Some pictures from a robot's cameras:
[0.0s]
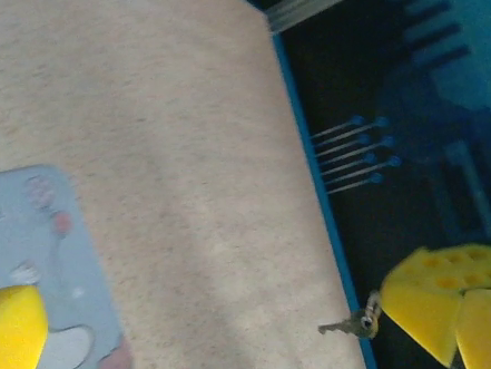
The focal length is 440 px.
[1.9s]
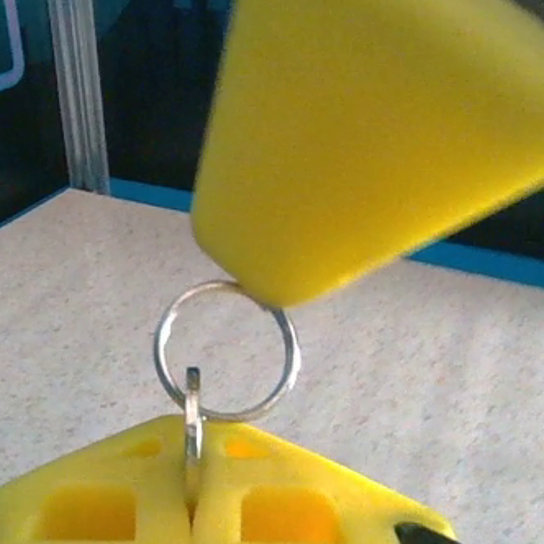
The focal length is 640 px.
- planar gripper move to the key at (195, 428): Right: 0 millimetres / up: 10 millimetres.
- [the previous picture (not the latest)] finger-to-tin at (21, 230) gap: 159 millimetres.
